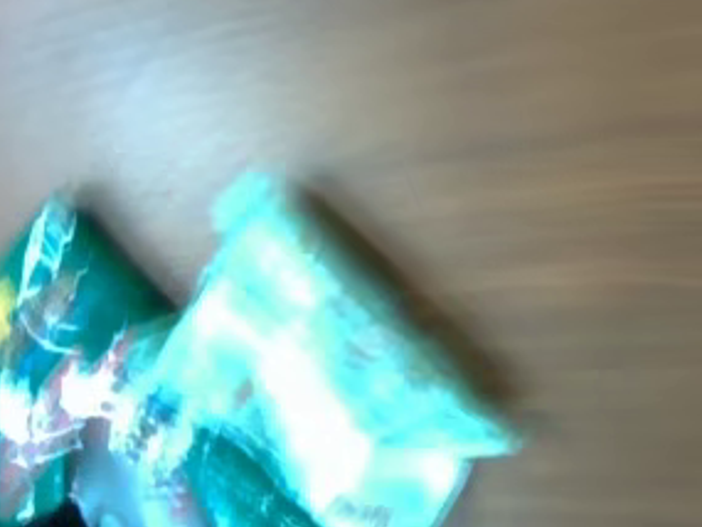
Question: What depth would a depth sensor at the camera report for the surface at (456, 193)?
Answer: Looks like 25.3 cm.

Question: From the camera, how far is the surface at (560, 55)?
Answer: Maybe 23.1 cm.

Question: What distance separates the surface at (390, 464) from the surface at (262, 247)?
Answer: It comes to 7.7 cm.

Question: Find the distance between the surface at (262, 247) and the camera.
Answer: Maybe 24.9 cm.

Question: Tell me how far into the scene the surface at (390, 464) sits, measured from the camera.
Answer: Its depth is about 24.7 cm.

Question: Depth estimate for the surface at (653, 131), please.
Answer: Roughly 22.5 cm.

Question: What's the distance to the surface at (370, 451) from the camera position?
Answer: Depth: 24.6 cm.

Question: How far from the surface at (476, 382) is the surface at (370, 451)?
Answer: Looks like 4.3 cm.

